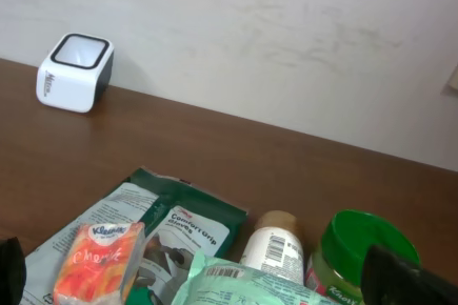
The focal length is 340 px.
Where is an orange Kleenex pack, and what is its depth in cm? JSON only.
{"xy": [97, 275], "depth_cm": 24.3}
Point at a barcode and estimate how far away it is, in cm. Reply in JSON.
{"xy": [277, 242], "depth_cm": 29.0}
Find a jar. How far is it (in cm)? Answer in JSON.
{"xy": [357, 230], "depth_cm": 26.9}
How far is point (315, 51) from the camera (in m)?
0.560
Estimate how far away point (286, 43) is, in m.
0.563
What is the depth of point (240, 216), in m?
0.374
